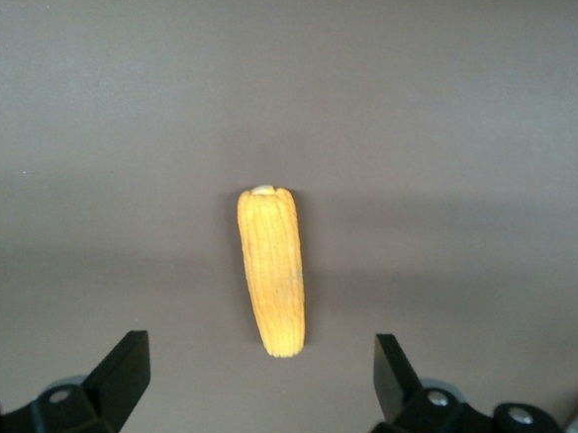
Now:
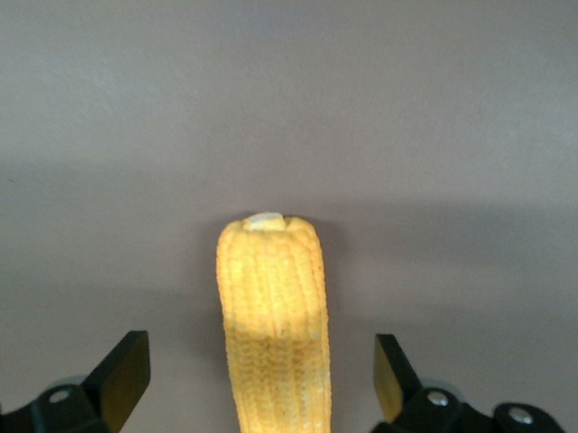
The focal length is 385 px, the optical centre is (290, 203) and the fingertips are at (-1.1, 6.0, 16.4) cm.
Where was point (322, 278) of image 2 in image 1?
[296, 221]
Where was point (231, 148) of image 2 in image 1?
[242, 149]
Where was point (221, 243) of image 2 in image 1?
[240, 202]
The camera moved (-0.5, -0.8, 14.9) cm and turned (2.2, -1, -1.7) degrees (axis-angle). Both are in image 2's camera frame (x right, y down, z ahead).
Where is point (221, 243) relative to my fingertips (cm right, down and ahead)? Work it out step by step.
Match in image 1: (240, 202)
Lens distortion: small
Without the rotation = (240, 202) rotated by (-2.2, 1, 1.7) degrees = (247, 215)
Disparity in y = 215 - 243 = -28 px
Pixels from centre = 215 - 203 = 12 px
Depth = (focal length · move down - pixels from centre · move ahead) / disparity = (385 · (-0.8) - 12 · 14.9) / (-28) = (-308 - 178.8) / (-28) = -486.8 / (-28) = 17.4 cm
Right of the camera = (x - centre x) · depth / focal length = (221 - 290) · 17.4 / 385 = -3.1 cm
Down from the camera = (y - centre y) · depth / focal length = (243 - 203) · 17.4 / 385 = 1.8 cm
Offset = (right, down, depth) - fingertips = (-3.1, 1.8, 17.4) - (-1.1, 6.0, 16.4) = (-2.0, -4.2, 1.0) cm
Is that point where the fingertips would close? no
